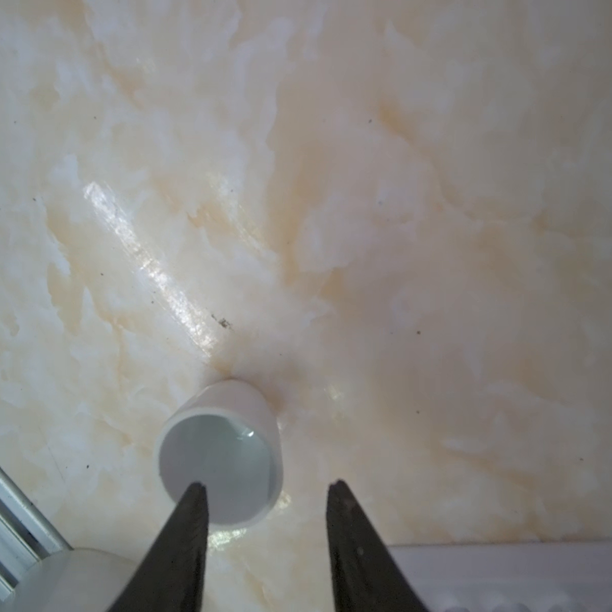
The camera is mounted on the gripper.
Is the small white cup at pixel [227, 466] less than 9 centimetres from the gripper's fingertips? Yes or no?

yes

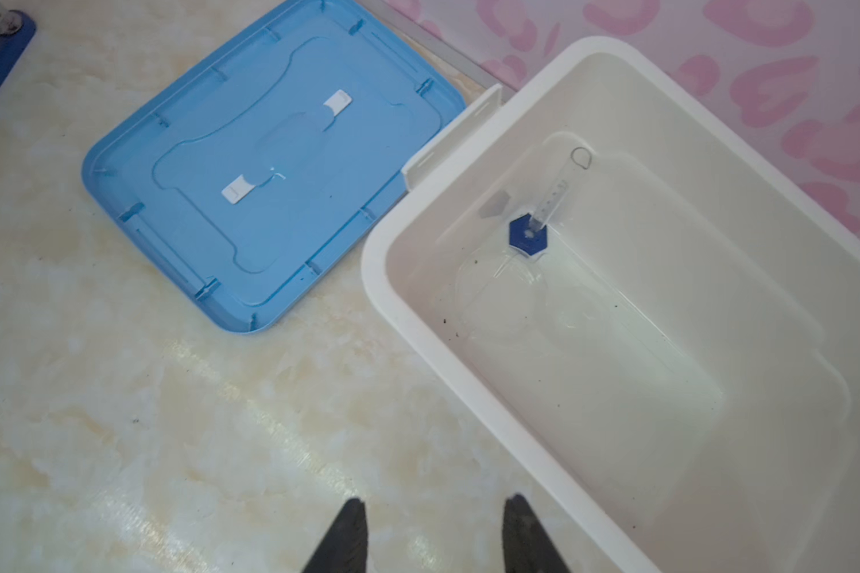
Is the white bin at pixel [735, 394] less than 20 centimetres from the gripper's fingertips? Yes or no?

no

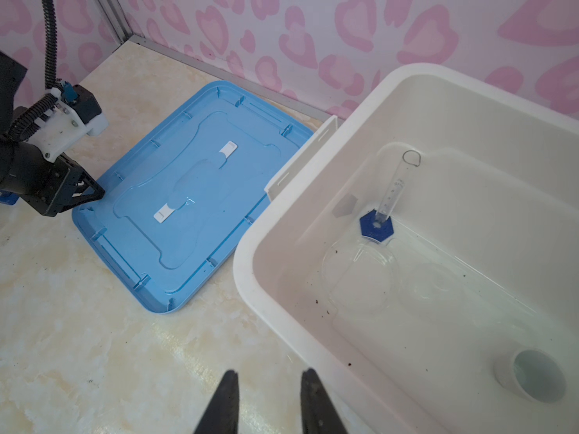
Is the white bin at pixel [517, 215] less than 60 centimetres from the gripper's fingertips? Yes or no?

yes

